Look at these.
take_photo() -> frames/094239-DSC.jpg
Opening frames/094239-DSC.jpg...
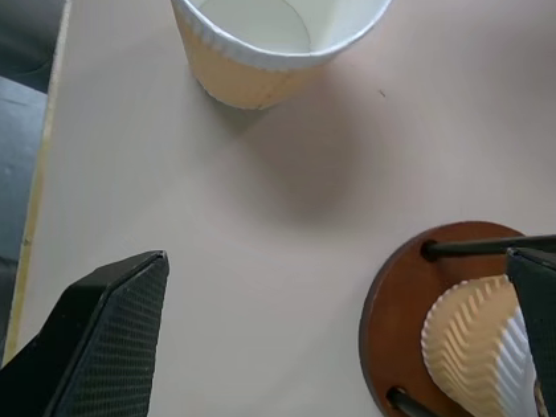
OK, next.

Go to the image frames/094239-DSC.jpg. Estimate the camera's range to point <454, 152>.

24.9 cm

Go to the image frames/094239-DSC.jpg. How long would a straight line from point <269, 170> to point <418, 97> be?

8.1 cm

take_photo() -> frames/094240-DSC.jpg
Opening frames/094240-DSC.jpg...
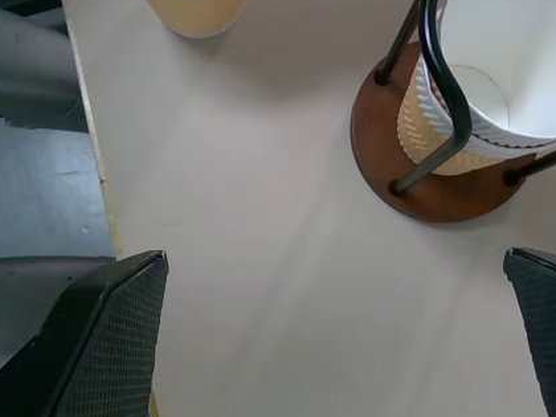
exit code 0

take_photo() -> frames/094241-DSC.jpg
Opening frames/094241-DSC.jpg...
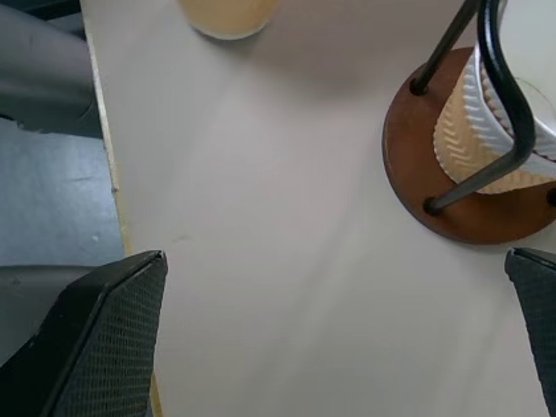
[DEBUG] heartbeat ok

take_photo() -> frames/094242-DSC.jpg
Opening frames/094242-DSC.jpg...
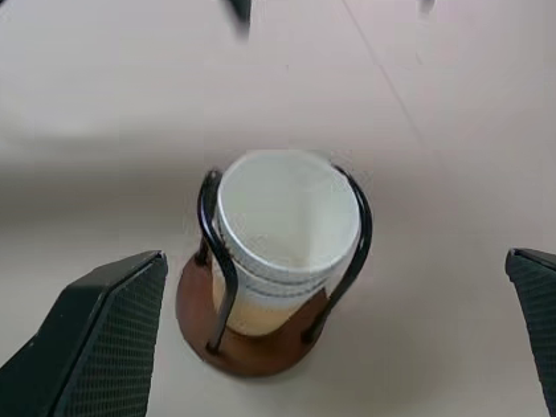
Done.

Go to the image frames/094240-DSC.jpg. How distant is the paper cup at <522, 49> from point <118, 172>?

21.3 cm

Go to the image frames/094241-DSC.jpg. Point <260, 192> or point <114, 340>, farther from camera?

Point <260, 192>

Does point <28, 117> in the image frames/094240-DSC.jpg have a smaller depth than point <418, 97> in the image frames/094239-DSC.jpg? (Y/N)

N

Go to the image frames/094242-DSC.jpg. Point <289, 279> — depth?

24.3 cm

